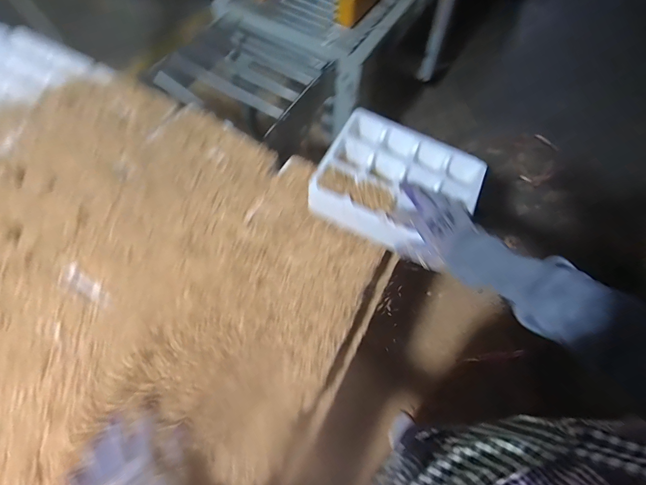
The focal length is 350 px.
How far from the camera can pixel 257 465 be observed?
46.2cm

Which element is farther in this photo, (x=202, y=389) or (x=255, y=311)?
(x=255, y=311)

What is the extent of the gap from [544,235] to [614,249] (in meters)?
0.267

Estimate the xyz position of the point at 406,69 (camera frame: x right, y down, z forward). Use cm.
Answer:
(41.1, -85.1, 166.2)

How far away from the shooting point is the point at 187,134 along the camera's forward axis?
27.48 inches

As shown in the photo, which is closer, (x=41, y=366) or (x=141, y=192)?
(x=41, y=366)

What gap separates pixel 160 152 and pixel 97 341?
1.128 feet

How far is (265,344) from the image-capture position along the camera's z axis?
52.4cm

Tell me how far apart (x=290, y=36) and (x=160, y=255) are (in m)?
0.770

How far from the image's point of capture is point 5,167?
0.667 m

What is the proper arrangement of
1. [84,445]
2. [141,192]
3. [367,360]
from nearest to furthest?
[84,445] < [141,192] < [367,360]

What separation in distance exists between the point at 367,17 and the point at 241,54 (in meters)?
0.390

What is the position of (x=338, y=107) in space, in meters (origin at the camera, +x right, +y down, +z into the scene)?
(0.049, -0.425, 1.083)

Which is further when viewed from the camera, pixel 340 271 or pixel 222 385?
pixel 340 271

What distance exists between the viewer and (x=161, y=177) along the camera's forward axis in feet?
2.145

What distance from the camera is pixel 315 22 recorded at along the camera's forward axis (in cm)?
99.0

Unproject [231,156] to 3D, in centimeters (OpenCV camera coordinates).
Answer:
(-17.4, -16.7, 67.7)

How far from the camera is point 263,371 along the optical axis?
51.1 centimetres

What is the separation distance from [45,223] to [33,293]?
11.6 centimetres

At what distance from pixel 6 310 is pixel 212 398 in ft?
1.140

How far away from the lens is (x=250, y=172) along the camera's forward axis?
0.660m

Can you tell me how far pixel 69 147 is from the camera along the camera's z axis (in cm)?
67.9

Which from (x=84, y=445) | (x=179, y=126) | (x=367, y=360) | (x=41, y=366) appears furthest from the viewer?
(x=367, y=360)
